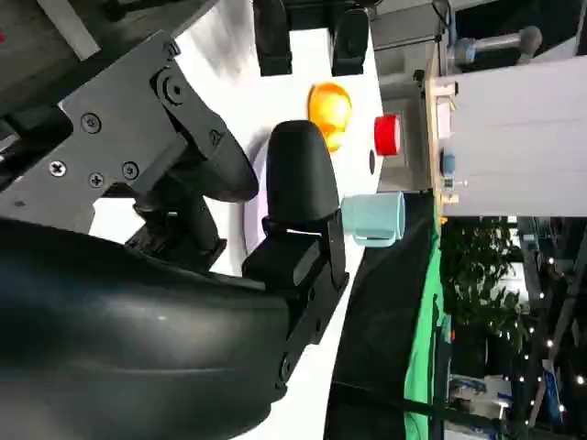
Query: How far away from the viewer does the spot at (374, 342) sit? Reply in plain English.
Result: The spot at (374, 342) sits about 0.92 meters away.
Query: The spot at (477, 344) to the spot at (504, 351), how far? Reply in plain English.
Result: The distance is about 0.21 meters.
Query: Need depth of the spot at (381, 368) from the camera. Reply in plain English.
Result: 0.87 meters.
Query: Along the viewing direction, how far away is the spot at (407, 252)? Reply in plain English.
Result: Close to 1.08 meters.
